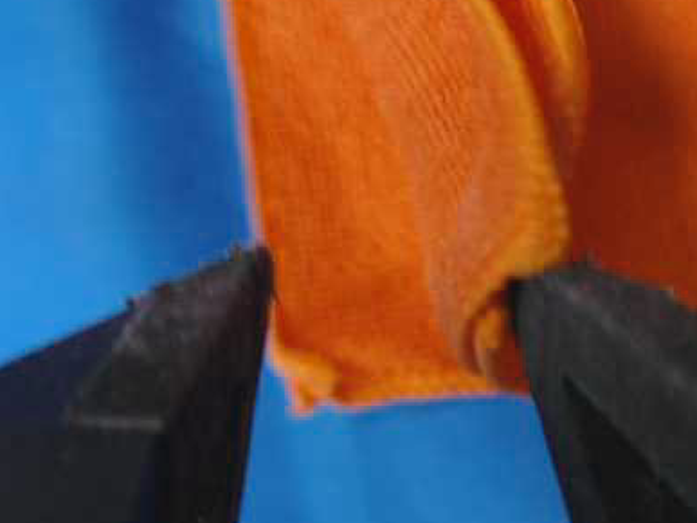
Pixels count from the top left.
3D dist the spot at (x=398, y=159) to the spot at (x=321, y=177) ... 14 mm
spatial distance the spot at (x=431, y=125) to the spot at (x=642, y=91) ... 38 mm
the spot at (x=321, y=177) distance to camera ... 207 mm
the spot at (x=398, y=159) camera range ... 204 mm
